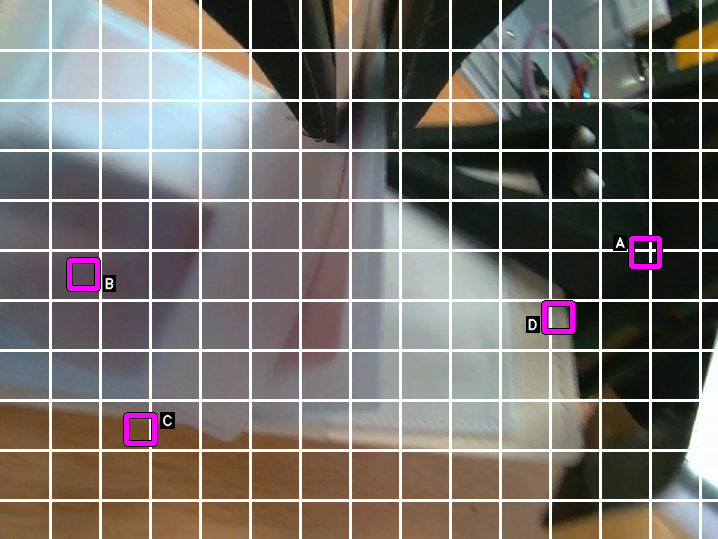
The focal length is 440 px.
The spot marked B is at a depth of 10.4 cm.
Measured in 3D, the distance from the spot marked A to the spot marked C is 12.9 cm.
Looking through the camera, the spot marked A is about 10.1 cm away.
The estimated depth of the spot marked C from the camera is 11.0 cm.
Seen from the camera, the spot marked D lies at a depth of 11.1 cm.
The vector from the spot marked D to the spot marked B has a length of 11.6 cm.
